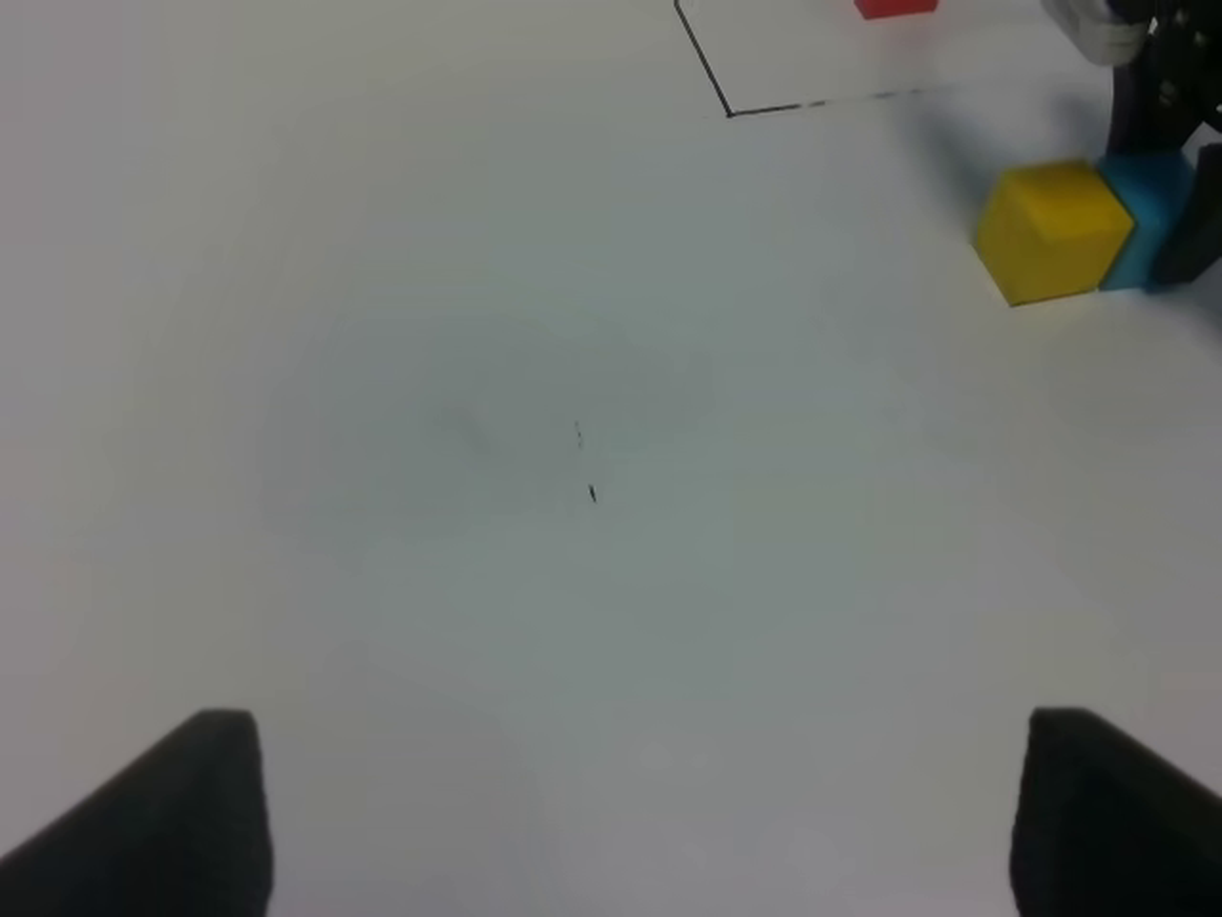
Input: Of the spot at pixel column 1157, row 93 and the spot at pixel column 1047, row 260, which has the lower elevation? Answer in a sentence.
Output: The one that's lower is the spot at pixel column 1047, row 260.
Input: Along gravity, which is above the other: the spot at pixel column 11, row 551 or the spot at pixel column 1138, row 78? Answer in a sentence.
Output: Of the spot at pixel column 11, row 551 and the spot at pixel column 1138, row 78, the spot at pixel column 1138, row 78 is higher.
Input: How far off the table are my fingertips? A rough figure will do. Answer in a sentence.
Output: To bring its tips level with the table, the hand must descend 22 centimetres.
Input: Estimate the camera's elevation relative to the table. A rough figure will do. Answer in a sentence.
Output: The camera is 34 centimetres above the table.
